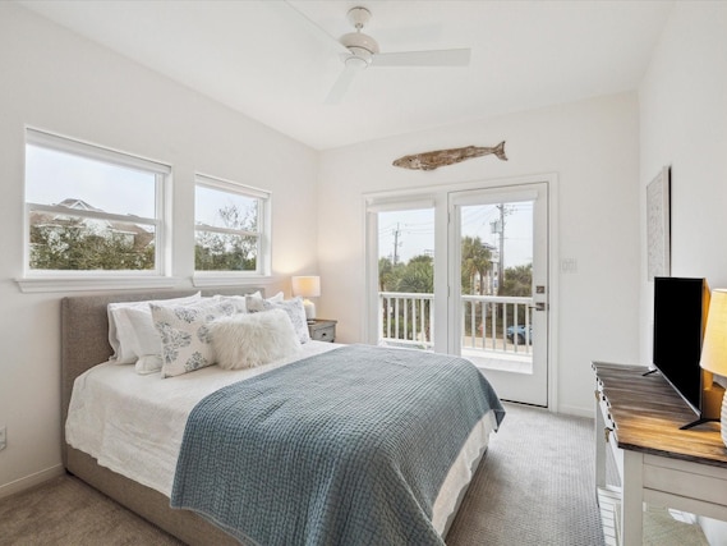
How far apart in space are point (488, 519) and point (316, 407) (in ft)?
3.68

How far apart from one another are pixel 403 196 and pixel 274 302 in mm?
1855

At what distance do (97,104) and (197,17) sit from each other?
90 centimetres

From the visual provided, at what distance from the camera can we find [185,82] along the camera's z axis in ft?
9.47

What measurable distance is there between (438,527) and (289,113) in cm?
332

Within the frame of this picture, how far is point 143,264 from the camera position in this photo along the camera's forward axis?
278 centimetres

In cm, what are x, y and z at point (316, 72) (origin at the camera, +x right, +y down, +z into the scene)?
(-35, -148, 271)

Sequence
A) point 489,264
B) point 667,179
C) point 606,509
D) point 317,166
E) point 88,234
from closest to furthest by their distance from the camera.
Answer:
point 606,509 → point 667,179 → point 88,234 → point 489,264 → point 317,166

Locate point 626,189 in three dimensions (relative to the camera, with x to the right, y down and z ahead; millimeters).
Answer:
(2117, -667, 2951)

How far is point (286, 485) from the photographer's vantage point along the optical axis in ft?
4.17

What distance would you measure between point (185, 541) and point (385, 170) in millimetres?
3492

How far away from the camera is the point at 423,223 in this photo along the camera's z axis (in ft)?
12.8

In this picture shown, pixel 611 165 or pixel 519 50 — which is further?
pixel 611 165

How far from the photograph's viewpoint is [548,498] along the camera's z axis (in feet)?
6.56

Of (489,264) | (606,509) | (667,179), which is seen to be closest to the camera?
(606,509)

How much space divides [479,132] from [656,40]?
4.66ft

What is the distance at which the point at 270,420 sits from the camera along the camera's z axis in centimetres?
142

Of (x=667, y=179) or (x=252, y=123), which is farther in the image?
(x=252, y=123)

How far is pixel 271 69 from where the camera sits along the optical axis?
8.75 feet

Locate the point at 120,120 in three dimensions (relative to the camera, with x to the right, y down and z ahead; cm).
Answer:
(-166, -104, 253)

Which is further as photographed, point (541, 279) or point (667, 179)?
point (541, 279)

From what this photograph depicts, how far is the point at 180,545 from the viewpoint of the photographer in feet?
5.45

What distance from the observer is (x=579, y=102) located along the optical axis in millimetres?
3117
